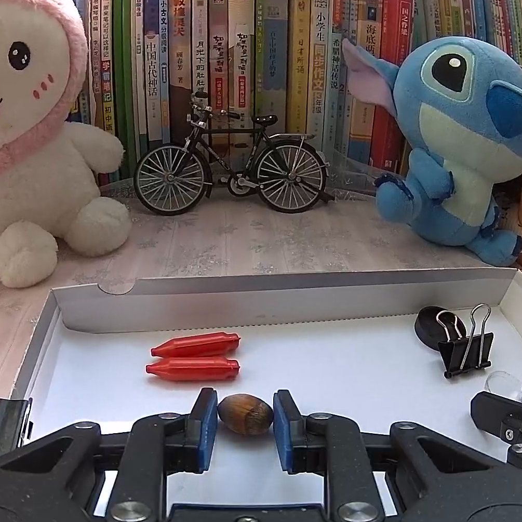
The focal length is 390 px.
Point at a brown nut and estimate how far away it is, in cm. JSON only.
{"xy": [244, 415], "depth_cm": 15.5}
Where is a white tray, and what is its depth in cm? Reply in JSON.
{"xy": [302, 300], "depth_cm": 20.9}
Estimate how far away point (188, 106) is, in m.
0.336
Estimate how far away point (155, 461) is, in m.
0.078
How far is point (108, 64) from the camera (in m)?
0.289
